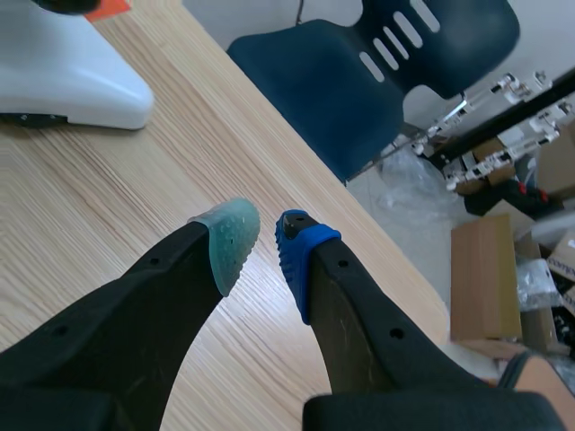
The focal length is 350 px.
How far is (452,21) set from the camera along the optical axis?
2.857 ft

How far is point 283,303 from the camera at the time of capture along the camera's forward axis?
1.119ft

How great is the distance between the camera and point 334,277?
0.080 metres

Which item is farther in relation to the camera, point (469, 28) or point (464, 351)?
point (464, 351)

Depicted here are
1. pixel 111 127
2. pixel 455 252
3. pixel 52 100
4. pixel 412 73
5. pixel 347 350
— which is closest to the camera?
pixel 347 350

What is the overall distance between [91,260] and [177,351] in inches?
8.74

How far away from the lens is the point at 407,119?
1.681 meters

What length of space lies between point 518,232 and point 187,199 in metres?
1.816

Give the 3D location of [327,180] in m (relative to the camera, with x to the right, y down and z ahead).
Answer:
(0.042, -0.040, 0.428)

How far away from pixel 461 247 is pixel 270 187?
1.466 meters

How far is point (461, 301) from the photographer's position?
1475 millimetres

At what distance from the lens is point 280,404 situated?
12.08 inches

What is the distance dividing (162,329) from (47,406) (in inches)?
1.44

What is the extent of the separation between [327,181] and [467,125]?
4.584 feet

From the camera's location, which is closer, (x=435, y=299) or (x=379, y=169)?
(x=435, y=299)

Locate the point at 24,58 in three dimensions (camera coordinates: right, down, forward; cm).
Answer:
(-19.0, -10.9, 24.5)

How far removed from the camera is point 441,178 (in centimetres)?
169.0

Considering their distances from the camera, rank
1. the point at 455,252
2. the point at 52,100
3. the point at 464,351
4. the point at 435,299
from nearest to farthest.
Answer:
1. the point at 52,100
2. the point at 435,299
3. the point at 464,351
4. the point at 455,252

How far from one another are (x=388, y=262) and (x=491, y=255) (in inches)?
49.48

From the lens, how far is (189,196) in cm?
33.1

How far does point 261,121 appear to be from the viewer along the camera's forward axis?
1.343ft

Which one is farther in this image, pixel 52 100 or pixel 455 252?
pixel 455 252

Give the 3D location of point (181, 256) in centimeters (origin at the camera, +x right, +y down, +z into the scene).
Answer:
(-2.8, 1.1, 8.9)
